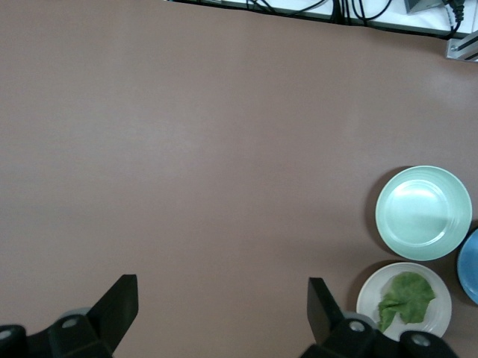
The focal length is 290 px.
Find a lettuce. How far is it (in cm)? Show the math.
Pixel: (405, 299)
Endpoints: (384, 294), (424, 314)
Apparent size = √((424 - 384)² + (314 - 294)²) = 45 px
Physical size ≈ 9.3 cm
Distance from the camera = focal length · physical size / apparent size = 290 · 9.3 / 45 = 59.9 cm
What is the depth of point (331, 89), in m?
0.61
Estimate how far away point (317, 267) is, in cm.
62.2
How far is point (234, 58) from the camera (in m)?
0.61
